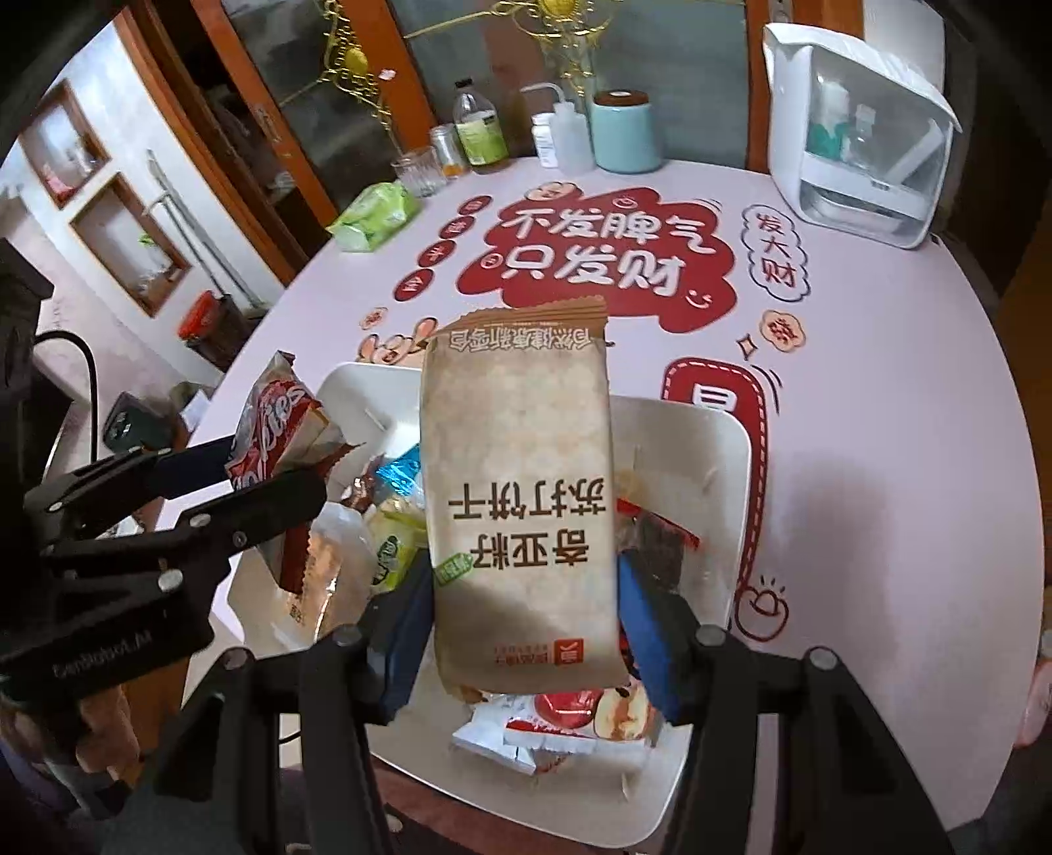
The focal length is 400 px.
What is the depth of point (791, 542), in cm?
24.6
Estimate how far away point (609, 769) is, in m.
0.202
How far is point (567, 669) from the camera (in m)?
0.108
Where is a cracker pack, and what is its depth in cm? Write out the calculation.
Location: (519, 499)
Endpoints: (426, 503), (613, 494)
Size in pixels = √((613 - 426)² + (503 - 494)²) = 187 px
Real size ≈ 5.5 cm
Distance = focal length × real size / size in pixels = 400 × 5.5 / 187 = 11.8 cm
